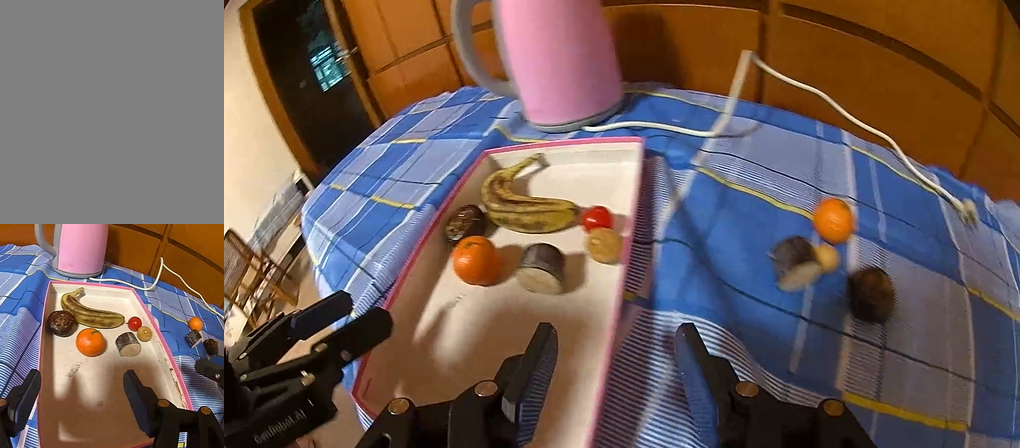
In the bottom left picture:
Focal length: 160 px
Q: What distance separates the surface at x=150, y=302 from the pink kettle at x=80, y=233?
A: 23.0 cm
Q: What distance separates the spotted banana at x=90, y=313 from the dark round fruit at x=62, y=323?
A: 4.9 cm
Q: What distance separates the surface at x=26, y=406 from the red fruit at x=134, y=323?
A: 22.4 cm
Q: What distance separates the surface at x=91, y=252 from the surface at x=94, y=404?
A: 32.2 cm
Q: What distance separates the surface at x=77, y=438 from the surface at x=14, y=262?
A: 47.6 cm
Q: How far is the red fruit at x=134, y=323 from where the picture was taken?
A: 26.9 cm
Q: What is the distance between the camera and the surface at x=77, y=438?
A: 13.8 cm
Q: Guess how far the spotted banana at x=90, y=313 is from the lens.
A: 24.2 cm
